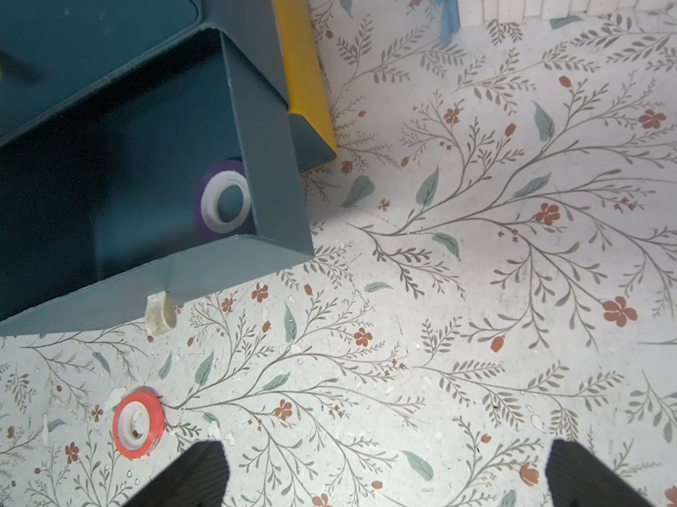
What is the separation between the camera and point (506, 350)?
0.235 metres

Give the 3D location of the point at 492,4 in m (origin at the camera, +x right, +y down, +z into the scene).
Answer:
(0.123, -0.183, 0.268)

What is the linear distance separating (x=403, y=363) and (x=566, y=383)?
11.4 cm

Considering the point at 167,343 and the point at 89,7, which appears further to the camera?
the point at 167,343

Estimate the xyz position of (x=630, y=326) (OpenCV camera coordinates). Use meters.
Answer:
(0.192, 0.044, 0.206)

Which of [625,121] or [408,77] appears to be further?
[408,77]

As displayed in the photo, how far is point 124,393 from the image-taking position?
38.0cm

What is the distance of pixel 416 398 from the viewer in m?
0.257

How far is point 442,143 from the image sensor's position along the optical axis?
283 mm

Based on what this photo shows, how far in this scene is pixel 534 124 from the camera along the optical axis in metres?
0.254

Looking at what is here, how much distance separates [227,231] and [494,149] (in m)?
0.205

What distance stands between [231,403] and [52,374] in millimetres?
241

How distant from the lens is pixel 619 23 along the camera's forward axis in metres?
0.240

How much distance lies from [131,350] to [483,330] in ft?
1.132

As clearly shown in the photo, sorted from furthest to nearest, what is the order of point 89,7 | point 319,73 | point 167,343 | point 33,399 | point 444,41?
point 33,399 → point 167,343 → point 319,73 → point 444,41 → point 89,7

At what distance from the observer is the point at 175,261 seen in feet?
0.597

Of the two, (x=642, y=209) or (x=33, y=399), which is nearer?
(x=642, y=209)

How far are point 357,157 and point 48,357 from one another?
405 mm

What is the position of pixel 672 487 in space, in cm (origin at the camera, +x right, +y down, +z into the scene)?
(20.1, 13.2, 18.3)

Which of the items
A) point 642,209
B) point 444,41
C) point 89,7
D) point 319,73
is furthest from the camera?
point 319,73

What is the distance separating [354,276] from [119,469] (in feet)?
0.958

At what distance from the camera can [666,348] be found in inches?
7.70

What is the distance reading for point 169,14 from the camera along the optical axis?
17.8 cm
